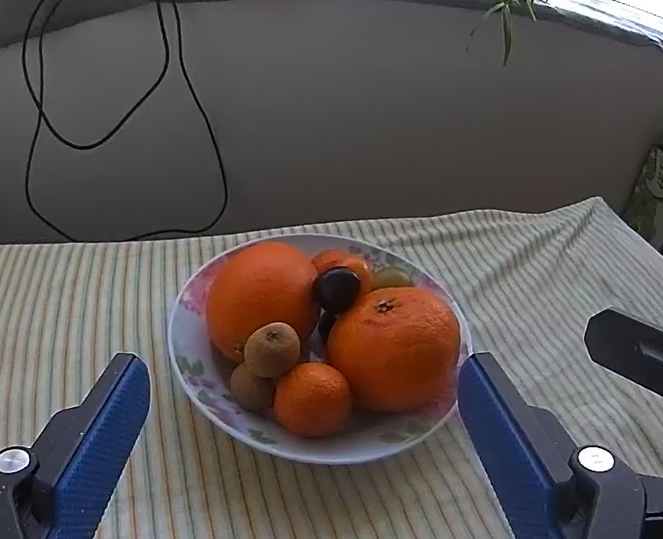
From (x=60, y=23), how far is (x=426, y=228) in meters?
0.425

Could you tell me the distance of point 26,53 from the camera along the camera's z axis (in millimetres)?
404

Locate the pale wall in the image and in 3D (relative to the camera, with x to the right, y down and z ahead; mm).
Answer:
[395, 113], at (82, -196, 601)

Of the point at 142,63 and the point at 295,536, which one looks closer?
the point at 295,536

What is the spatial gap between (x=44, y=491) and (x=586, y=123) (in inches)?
32.52

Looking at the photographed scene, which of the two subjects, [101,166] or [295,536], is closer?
[295,536]

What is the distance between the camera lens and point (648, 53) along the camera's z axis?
63.8 cm

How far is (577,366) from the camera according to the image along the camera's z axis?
320 mm

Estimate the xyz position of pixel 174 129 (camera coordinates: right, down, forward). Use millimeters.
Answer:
(-181, -159, 533)

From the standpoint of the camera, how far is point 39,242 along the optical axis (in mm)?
563

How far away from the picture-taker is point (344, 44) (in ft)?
1.723

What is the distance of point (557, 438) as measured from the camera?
8.4cm

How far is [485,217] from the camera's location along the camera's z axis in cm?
45.1

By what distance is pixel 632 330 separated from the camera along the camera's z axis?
5.19 inches

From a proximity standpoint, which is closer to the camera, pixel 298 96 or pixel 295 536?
pixel 295 536

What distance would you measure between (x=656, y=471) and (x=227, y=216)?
55.3 centimetres

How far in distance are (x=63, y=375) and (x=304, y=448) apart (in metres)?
0.156

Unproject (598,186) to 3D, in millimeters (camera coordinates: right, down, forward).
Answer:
(486, -141, 796)
